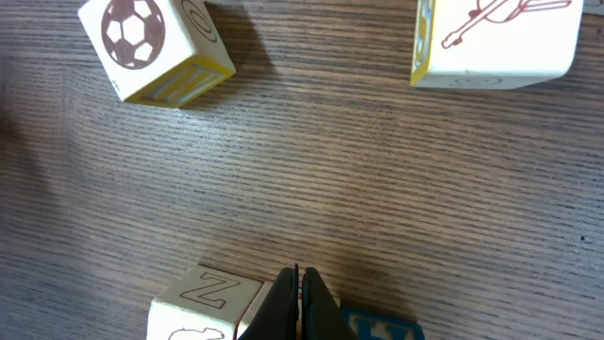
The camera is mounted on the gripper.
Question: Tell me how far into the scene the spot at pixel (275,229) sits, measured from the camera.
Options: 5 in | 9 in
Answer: 5 in

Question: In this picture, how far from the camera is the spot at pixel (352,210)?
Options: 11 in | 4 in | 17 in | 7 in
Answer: 4 in

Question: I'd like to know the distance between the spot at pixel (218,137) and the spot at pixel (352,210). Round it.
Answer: 2 in

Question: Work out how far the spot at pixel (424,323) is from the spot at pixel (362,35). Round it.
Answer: 4 in

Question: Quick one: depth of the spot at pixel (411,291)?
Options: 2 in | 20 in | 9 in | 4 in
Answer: 4 in

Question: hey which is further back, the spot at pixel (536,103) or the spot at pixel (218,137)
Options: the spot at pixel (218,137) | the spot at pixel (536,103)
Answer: the spot at pixel (218,137)

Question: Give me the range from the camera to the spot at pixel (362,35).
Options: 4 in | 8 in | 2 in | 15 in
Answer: 4 in

